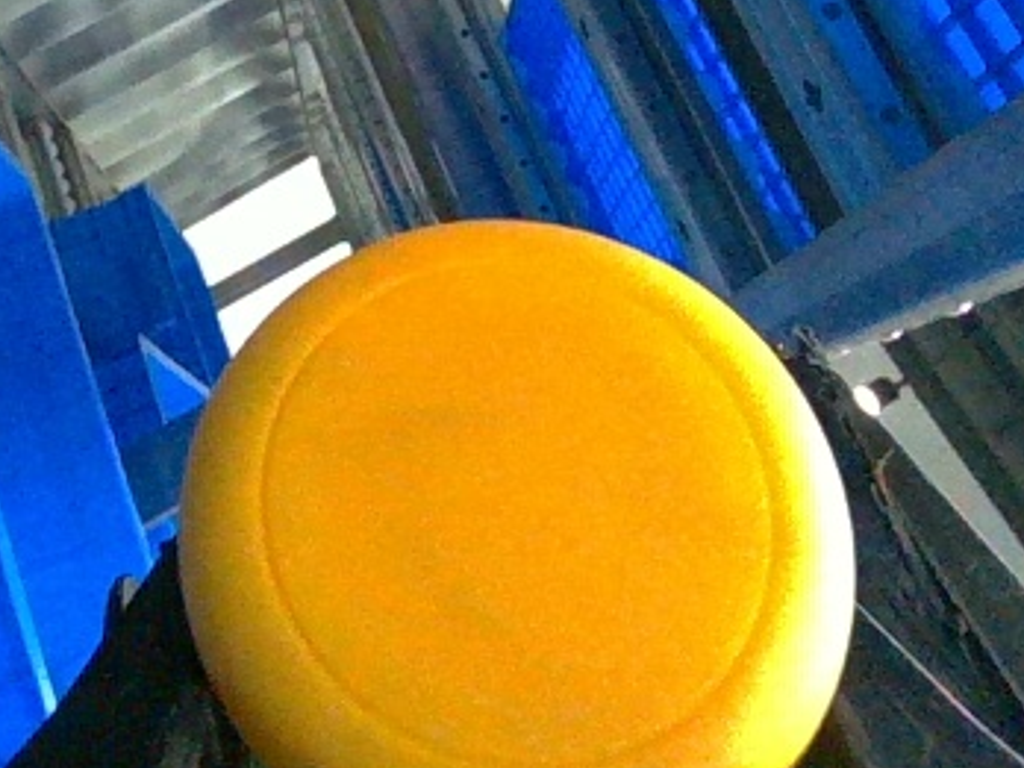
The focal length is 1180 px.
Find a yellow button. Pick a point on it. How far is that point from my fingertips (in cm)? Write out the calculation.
Where the fingertips would meet: at (442, 460), depth ≈ 10.2 cm
Yellow button: at (531, 554), depth ≈ 6.4 cm
Ahead = object depth − fingertip depth = 6.4 − 10.2 = -3.8 cm
Right of the fingertips ≈ 0.2 cm
Down from the fingertips ≈ -0.3 cm
Total distance = √(ahead² + right² + down²) = √((-3.8)² + 0.2² + (-0.3)²) = 3.8 cm
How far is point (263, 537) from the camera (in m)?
0.066
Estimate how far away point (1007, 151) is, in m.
0.227
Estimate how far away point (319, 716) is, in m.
0.063
